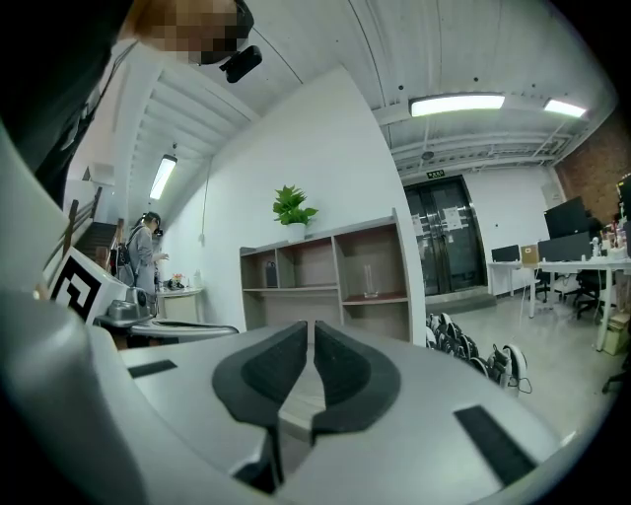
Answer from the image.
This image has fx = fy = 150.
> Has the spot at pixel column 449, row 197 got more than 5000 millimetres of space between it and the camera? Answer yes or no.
no
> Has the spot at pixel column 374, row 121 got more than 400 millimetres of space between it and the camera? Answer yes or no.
yes
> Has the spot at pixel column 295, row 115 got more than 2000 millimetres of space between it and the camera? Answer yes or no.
no
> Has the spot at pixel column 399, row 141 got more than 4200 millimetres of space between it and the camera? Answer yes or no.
no
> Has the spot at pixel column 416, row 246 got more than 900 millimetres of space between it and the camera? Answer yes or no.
no
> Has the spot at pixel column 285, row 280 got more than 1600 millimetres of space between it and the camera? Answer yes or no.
no
